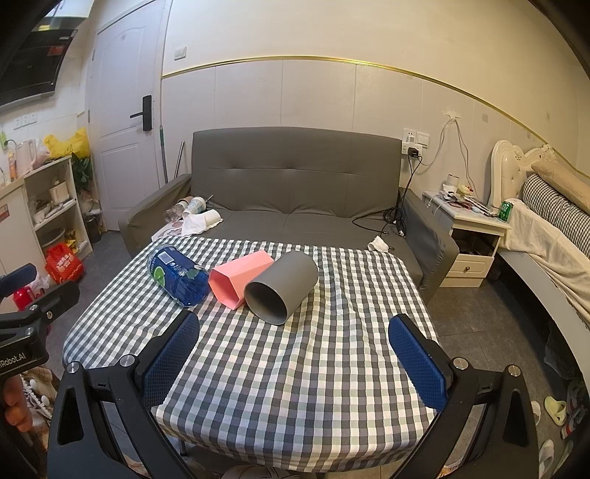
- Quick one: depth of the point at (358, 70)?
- About 912 millimeters.
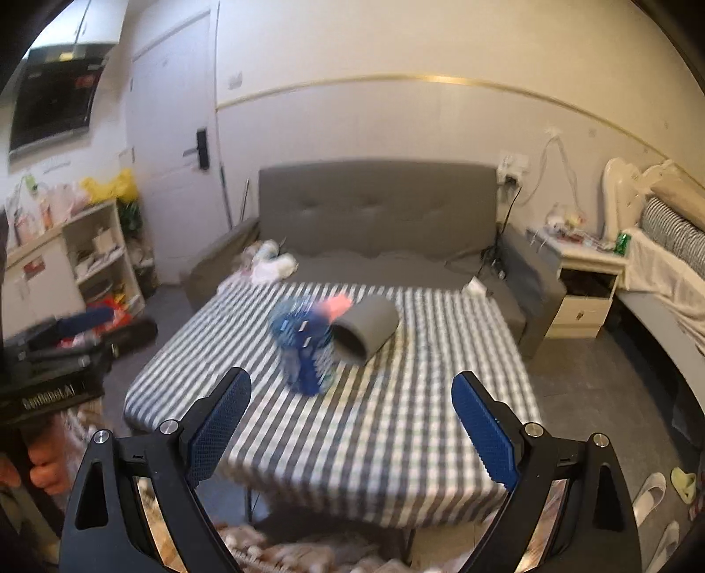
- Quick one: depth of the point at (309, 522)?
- About 535 millimeters.
